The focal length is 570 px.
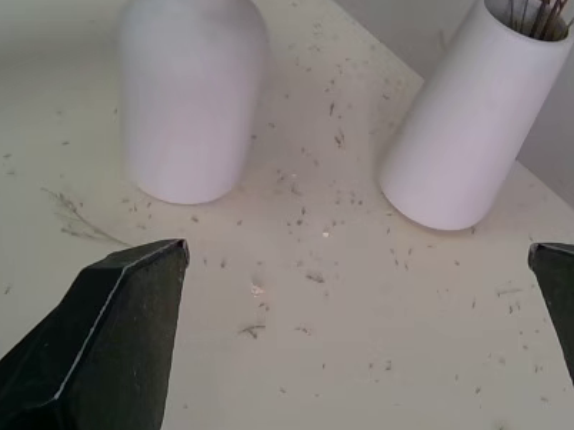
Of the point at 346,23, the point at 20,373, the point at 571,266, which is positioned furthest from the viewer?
the point at 346,23

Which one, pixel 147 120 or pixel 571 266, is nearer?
pixel 571 266

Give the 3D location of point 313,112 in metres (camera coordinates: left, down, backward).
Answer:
(-0.021, -0.078, -0.430)

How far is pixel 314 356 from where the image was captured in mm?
302

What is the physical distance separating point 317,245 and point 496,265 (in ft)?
0.402

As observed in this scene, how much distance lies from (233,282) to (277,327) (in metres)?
0.036

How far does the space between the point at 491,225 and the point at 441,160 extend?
87mm

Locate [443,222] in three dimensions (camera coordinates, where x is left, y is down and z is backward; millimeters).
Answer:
(-102, 4, -364)

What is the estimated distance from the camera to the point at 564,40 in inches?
11.06

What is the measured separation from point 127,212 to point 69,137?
0.069 meters

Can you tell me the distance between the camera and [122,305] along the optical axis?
75 mm

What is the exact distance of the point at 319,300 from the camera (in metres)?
0.325

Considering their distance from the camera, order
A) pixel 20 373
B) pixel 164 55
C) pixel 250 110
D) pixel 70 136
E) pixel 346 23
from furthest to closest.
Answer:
pixel 346 23 > pixel 70 136 > pixel 250 110 > pixel 164 55 > pixel 20 373

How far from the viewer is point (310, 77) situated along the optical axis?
0.456 meters

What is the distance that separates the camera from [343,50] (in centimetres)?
49.1

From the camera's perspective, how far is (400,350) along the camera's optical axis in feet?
1.037

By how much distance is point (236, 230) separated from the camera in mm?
344

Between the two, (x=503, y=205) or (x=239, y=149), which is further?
(x=503, y=205)

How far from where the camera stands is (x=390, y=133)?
0.433 metres

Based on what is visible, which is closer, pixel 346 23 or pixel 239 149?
pixel 239 149

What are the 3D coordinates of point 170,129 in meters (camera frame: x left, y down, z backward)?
(0.061, -0.046, -0.303)

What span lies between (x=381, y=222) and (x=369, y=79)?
15.4 centimetres

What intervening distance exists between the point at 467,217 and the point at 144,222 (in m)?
0.203
